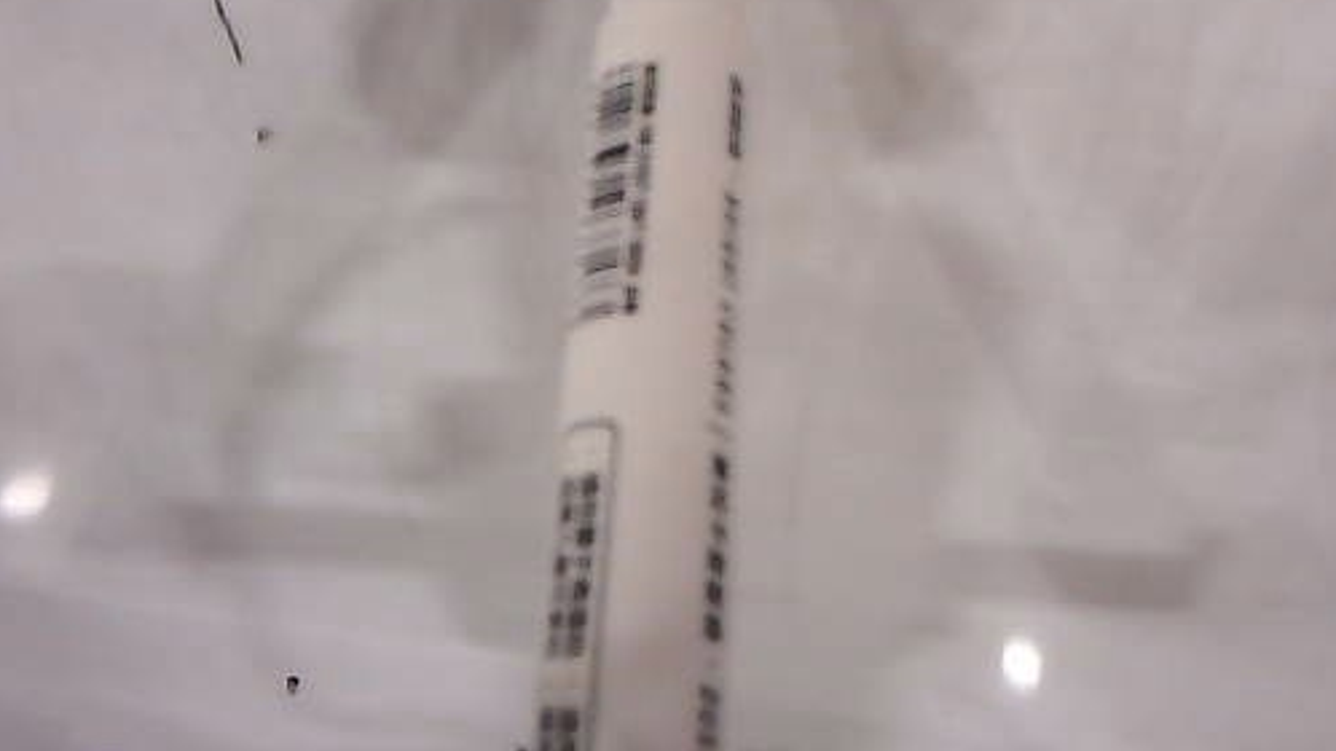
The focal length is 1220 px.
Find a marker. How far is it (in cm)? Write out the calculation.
Pixel: (647, 379)
Edges: (563, 388), (734, 392)
Apparent size = sqrt((734 - 563)^2 + (392 - 388)^2) = 171 px
Real size: about 1.4 cm
Depth = focal length * real size / apparent size = 1220 * 1.4 / 171 = 10.0 cm
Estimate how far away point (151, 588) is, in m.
0.232
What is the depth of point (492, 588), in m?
0.227
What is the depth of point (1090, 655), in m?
0.230
